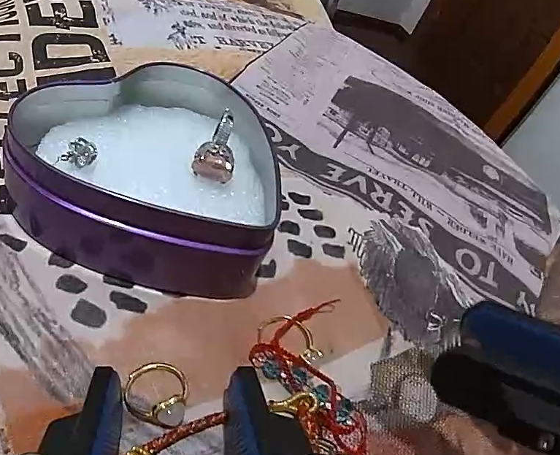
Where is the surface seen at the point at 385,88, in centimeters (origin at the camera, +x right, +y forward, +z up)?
(8.0, 31.2, 10.1)

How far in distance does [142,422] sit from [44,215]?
0.071 meters

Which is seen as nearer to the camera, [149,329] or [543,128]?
[149,329]

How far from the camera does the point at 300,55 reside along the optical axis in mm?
304

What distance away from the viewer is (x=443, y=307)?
19.0 cm

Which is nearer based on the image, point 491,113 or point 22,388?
point 22,388

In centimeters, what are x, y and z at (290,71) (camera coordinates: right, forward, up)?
(1.0, 28.2, 10.1)

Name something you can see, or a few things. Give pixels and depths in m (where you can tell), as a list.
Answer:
- red-gold cord bracelet (177, 434)
- small silver stud (84, 153): 0.139 m
- pink stone (215, 157): 0.159 m
- purple heart-shaped tin (104, 230): 0.125 m
- gold ring (153, 394)
- red beaded bracelet (305, 383)

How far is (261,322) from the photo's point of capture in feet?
0.494

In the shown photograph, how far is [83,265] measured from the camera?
0.135m

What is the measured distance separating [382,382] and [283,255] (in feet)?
0.200

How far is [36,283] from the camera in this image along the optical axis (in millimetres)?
123

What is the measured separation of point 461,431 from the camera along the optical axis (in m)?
0.143

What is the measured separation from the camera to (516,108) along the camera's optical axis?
107.5cm

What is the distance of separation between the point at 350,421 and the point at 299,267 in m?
0.062

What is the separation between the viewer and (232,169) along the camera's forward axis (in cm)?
16.0

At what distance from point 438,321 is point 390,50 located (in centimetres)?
207.0
